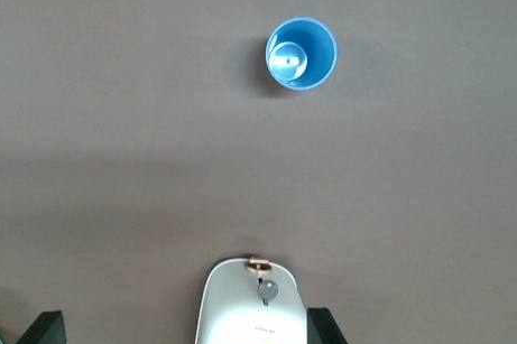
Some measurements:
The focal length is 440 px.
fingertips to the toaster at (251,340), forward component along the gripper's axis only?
0.314 m

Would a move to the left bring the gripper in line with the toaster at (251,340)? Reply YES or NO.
NO

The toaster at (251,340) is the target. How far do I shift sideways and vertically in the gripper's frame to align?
0.056 m to the right, 0.184 m down

